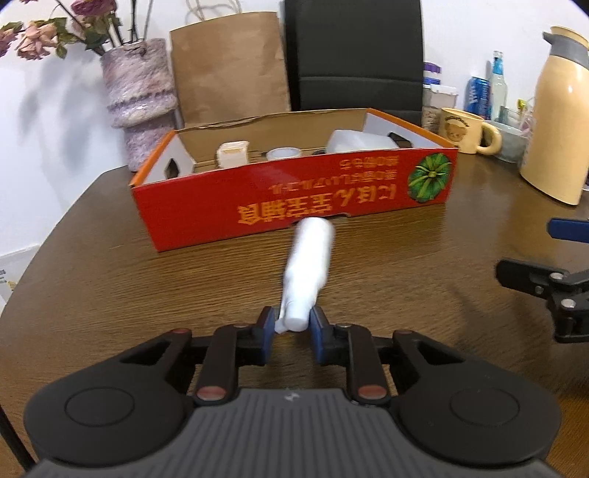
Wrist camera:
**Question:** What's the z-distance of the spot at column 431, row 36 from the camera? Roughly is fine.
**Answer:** 46 cm.

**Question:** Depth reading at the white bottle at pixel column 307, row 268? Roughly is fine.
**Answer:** 18 cm.

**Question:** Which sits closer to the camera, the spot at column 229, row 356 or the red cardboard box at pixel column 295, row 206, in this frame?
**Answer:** The spot at column 229, row 356.

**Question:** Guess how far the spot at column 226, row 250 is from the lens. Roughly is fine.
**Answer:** 24 cm.

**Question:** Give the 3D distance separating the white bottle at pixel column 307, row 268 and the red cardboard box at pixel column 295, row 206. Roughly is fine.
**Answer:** 8 cm.

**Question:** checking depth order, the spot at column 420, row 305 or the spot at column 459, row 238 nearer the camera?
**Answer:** The spot at column 420, row 305.

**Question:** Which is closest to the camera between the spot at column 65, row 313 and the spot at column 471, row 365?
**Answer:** The spot at column 471, row 365.

